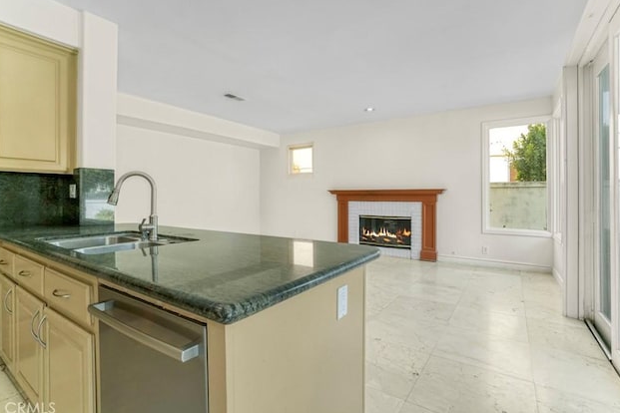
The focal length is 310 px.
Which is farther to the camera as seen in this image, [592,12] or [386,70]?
[386,70]

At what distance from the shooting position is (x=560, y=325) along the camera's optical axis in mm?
2695

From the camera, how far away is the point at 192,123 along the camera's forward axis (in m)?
5.33

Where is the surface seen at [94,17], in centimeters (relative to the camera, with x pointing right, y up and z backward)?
(-171, 150, -247)

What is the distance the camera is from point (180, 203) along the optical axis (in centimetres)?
585

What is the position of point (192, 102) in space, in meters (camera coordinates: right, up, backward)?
(-1.81, 1.60, -4.79)

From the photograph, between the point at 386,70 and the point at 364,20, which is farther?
the point at 386,70

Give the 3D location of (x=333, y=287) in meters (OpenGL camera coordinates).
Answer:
(0.09, -0.30, -1.15)

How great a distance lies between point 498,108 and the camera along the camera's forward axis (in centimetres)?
475

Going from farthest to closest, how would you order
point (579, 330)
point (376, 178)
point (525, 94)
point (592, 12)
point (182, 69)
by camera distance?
point (376, 178) → point (525, 94) → point (182, 69) → point (579, 330) → point (592, 12)

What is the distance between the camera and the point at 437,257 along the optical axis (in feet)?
17.3

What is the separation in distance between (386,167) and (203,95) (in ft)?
11.0

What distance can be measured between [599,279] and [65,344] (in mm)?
3656

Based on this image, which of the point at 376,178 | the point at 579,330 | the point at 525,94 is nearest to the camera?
the point at 579,330

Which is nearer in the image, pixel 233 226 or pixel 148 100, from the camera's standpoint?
pixel 148 100

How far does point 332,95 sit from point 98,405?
4189mm

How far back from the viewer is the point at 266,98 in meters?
4.59

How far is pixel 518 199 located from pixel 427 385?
3.92 m

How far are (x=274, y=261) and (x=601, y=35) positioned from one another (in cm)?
296

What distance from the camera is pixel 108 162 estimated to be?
256 cm

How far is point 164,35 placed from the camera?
281 centimetres

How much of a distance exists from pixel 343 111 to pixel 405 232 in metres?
2.42

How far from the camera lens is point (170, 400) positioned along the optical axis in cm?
84
